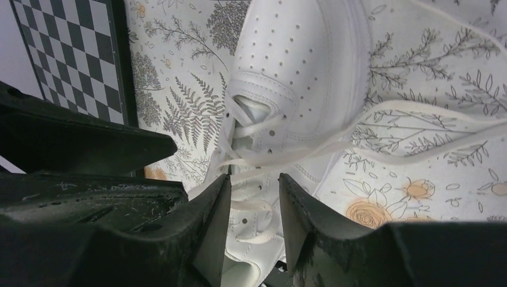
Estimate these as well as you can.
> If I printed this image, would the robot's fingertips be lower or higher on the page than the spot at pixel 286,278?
higher
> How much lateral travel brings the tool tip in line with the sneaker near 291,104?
right: 23 millimeters
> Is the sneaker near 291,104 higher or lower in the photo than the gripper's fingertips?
higher
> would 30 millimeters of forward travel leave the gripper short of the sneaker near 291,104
yes
